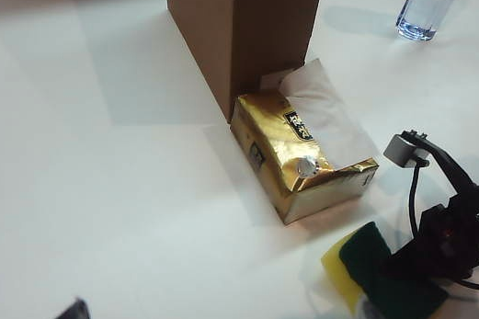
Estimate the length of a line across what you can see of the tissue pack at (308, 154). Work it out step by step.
True size ≈ 13.6 cm
Edge pixels: (272, 90), (335, 203)
Size in pixels = √((335 - 272)² + (203 - 90)²) = 129 px
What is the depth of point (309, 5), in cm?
40.2
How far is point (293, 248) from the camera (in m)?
0.406
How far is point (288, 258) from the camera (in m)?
0.398
